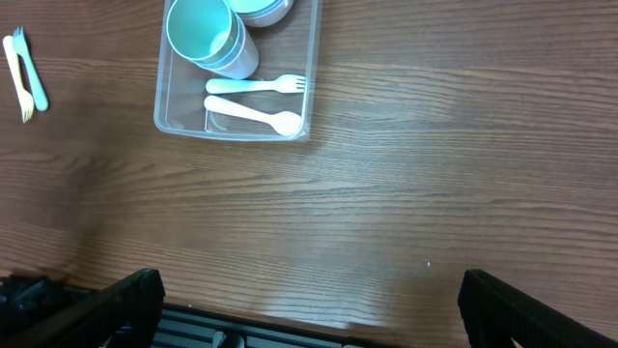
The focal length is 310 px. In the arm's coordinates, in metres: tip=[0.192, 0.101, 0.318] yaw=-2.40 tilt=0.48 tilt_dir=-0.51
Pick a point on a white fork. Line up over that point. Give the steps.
White fork: at (288, 83)
Where the gripper would land: (346, 206)
Gap right in the image ~ -0.079 m
Gap up in the image ~ 0.166 m
Image right, in the arm's axes = (cos(yaw), sin(yaw)) = (cos(-2.40), sin(-2.40)) = (-0.737, -0.675)
Image up, in the arm's axes = (-sin(yaw), cos(yaw)) = (0.675, -0.737)
Move = gap right * image right + gap up * image up = -0.079 * (-0.737, -0.675) + 0.166 * (0.675, -0.737) = (0.170, -0.069) m
Target = tip + move = (0.192, 0.101) + (0.170, -0.069) = (0.362, 0.032) m
Length of the move = sqrt(0.170**2 + (-0.069)**2) = 0.183 m
Lined up to begin with (within 0.02 m)? 0.183 >= 0.02, so no
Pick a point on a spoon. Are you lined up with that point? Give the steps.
Spoon: at (284, 121)
Where the gripper would land: (346, 206)
Gap right in the image ~ -0.084 m
Gap up in the image ~ 0.115 m
Image right, in the arm's axes = (cos(yaw), sin(yaw)) = (cos(-2.40), sin(-2.40)) = (-0.737, -0.675)
Image up, in the arm's axes = (-sin(yaw), cos(yaw)) = (0.675, -0.737)
Move = gap right * image right + gap up * image up = -0.084 * (-0.737, -0.675) + 0.115 * (0.675, -0.737) = (0.140, -0.028) m
Target = tip + move = (0.192, 0.101) + (0.140, -0.028) = (0.332, 0.073) m
Length of the move = sqrt(0.140**2 + (-0.028)**2) = 0.143 m
Lined up (within 0.02 m)? 0.143 >= 0.02, so no
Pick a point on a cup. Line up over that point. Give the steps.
Cup: at (209, 38)
Where the gripper would land: (346, 206)
Gap right in the image ~ -0.168 m
Gap up in the image ~ 0.209 m
Image right, in the arm's axes = (cos(yaw), sin(yaw)) = (cos(-2.40), sin(-2.40)) = (-0.737, -0.675)
Image up, in the arm's axes = (-sin(yaw), cos(yaw)) = (0.675, -0.737)
Move = gap right * image right + gap up * image up = -0.168 * (-0.737, -0.675) + 0.209 * (0.675, -0.737) = (0.265, -0.041) m
Target = tip + move = (0.192, 0.101) + (0.265, -0.041) = (0.457, 0.060) m
Length of the move = sqrt(0.265**2 + (-0.041)**2) = 0.268 m
Lined up to begin with (within 0.02 m)? 0.268 >= 0.02, so no
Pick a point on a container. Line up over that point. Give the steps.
Container: at (286, 42)
Where the gripper would land: (346, 206)
Gap right in the image ~ -0.087 m
Gap up in the image ~ 0.232 m
Image right, in the arm's axes = (cos(yaw), sin(yaw)) = (cos(-2.40), sin(-2.40)) = (-0.737, -0.675)
Image up, in the arm's axes = (-sin(yaw), cos(yaw)) = (0.675, -0.737)
Move = gap right * image right + gap up * image up = -0.087 * (-0.737, -0.675) + 0.232 * (0.675, -0.737) = (0.221, -0.112) m
Target = tip + move = (0.192, 0.101) + (0.221, -0.112) = (0.413, -0.011) m
Length of the move = sqrt(0.221**2 + (-0.112)**2) = 0.248 m
Lined up to begin with (within 0.02 m)? 0.248 >= 0.02, so no
